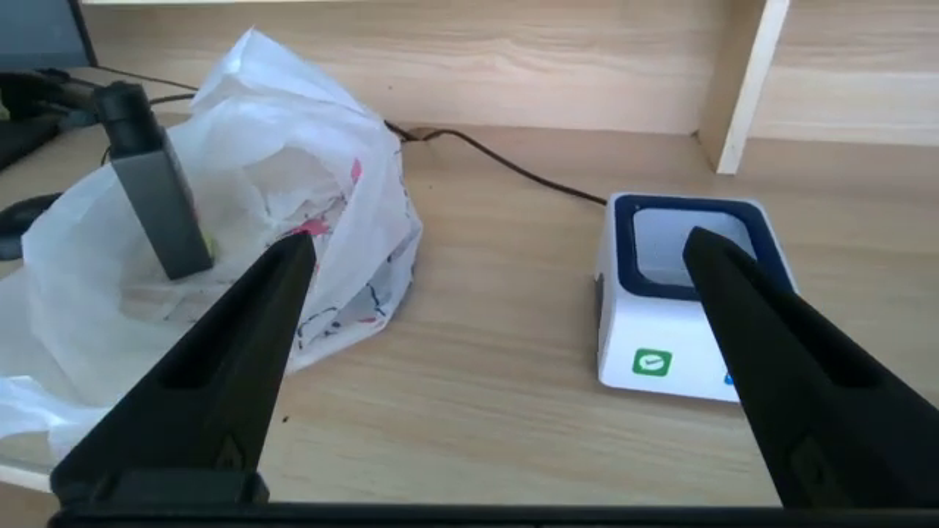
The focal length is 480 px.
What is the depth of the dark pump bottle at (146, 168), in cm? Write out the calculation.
True span ≈ 12.9 cm
Edges: (113, 82), (188, 275)
Span in the image = sqrt((188 - 113)^2 + (275 - 82)^2) = 207 px
Depth = focal length * true span / span in the image = 480 * 12.9 / 207 = 29.9 cm
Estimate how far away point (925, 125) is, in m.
0.46
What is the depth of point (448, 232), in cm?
40.2
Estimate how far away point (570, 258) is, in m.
0.36
